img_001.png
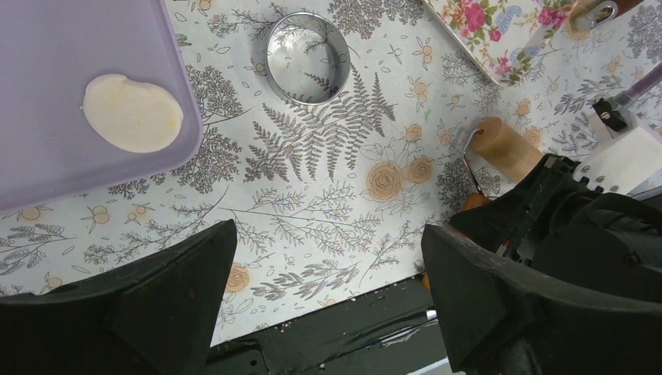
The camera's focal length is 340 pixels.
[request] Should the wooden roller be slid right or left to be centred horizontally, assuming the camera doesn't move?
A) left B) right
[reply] A
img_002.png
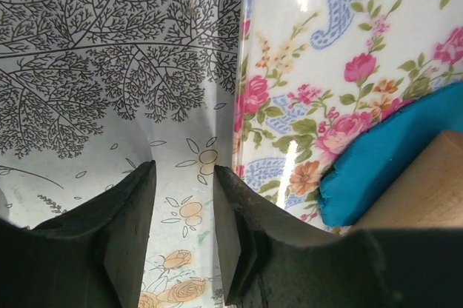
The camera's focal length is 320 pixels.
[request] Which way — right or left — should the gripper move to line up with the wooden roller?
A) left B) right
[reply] B
